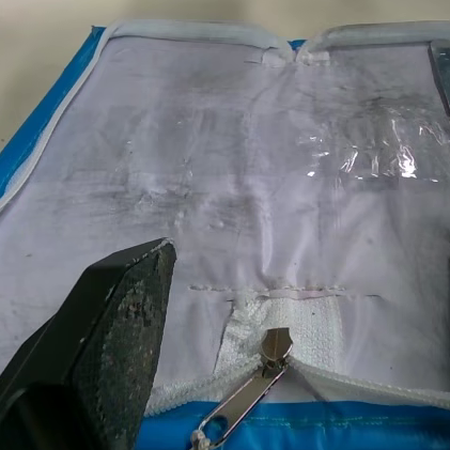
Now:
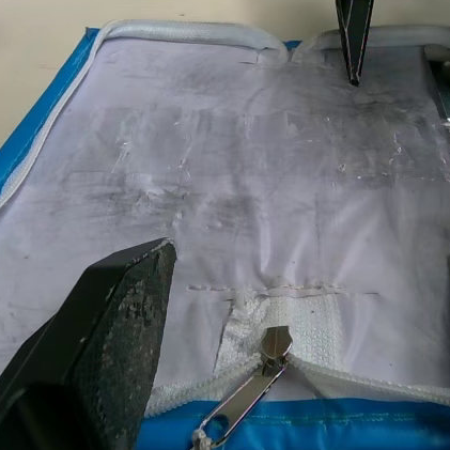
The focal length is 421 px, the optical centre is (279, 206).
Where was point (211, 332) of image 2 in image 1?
[211, 333]
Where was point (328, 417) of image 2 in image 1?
[327, 420]
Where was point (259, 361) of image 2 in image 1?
[259, 363]
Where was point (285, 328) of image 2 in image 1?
[286, 330]
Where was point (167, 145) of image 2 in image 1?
[170, 145]
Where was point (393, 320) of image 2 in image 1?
[395, 322]
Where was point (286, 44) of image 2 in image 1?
[291, 43]
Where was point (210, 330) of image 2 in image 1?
[210, 331]
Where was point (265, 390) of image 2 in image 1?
[265, 392]
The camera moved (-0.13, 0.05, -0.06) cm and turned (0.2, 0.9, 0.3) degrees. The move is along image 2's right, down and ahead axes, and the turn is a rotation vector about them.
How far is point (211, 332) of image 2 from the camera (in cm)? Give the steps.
Match in image 1: (211, 333)
Lens distortion: small
Corrected for the turn = (211, 333) rotated by (-0.2, -0.9, -0.3) degrees = (205, 335)
Parallax in x = 205 - 211 = -6 px, too small to triangulate
Depth by eye: about 9.1 cm
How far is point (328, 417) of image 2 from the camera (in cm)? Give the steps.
Match in image 1: (327, 420)
Lens distortion: small
Corrected for the turn = (327, 420) rotated by (-0.2, -0.9, -0.3) degrees = (322, 421)
Parallax in x = 322 - 328 = -6 px, too small to triangulate
Depth by eye: about 7.8 cm
